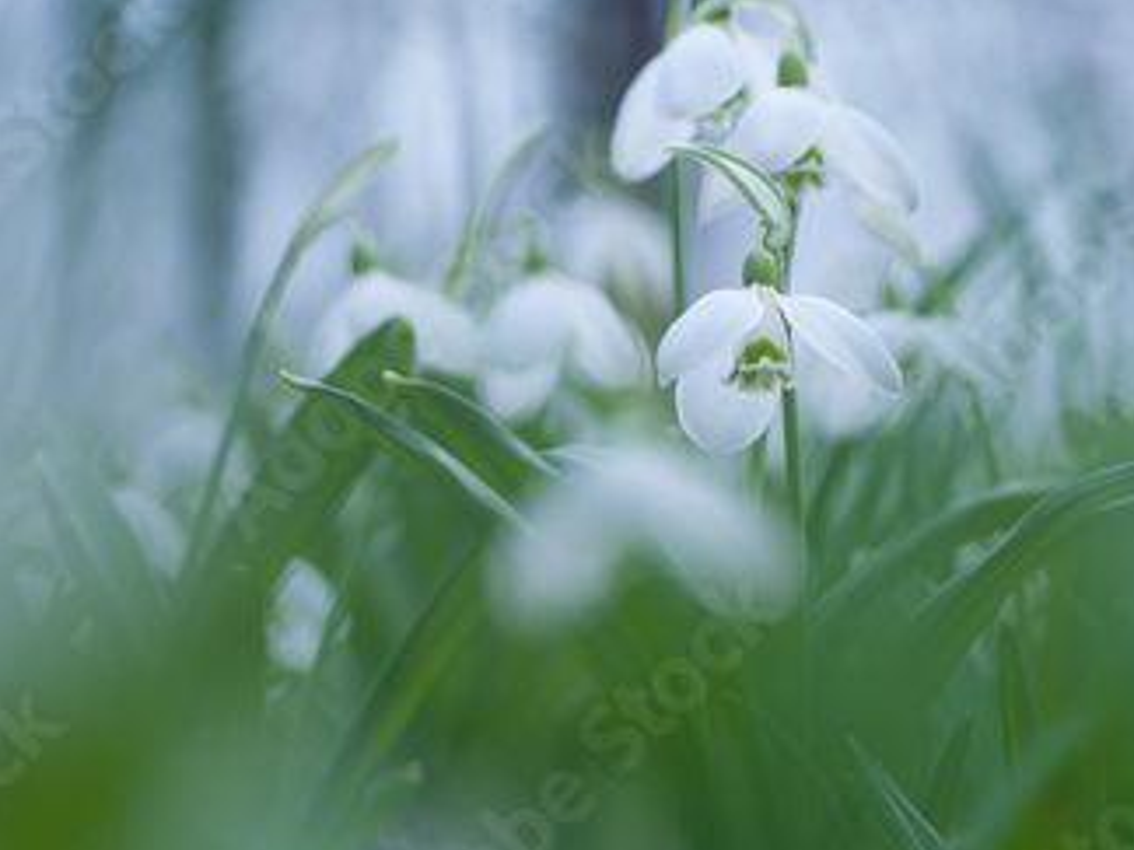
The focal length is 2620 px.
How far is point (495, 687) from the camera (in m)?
0.35
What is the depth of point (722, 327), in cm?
25.9
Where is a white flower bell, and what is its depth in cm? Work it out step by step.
Position in the image: (642, 529)
Opposite edges: (498, 543), (796, 536)
Size in pixels = sqrt((796 - 498)^2 + (543 - 536)^2) = 298 px
True size: about 2.8 cm
Distance = focal length * true size / size in pixels = 2620 * 2.8 / 298 = 24.6 cm
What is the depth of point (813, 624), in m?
0.27
